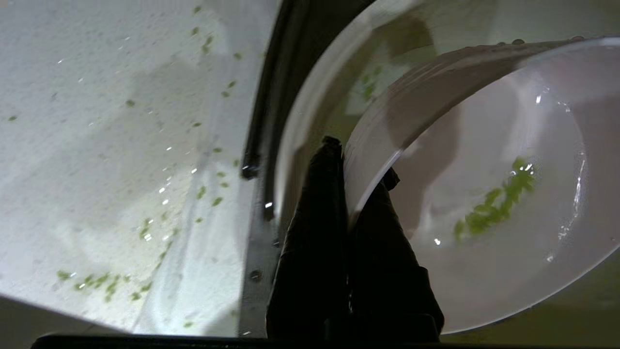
Which of the spot at pixel <268, 184> and the bowl seen at <496, 206> is at the greater distance from the camera?
Answer:
The spot at pixel <268, 184>.
Please estimate how far the spot at pixel <525, 284> lies from the spot at pixel <597, 117>.
Answer:
About 78 mm.
Depth estimate for the spot at pixel <101, 197>, please.
Answer:
About 299 mm.
How far off is the spot at pixel <525, 284> from whoever took this picture?
Answer:
About 147 mm.
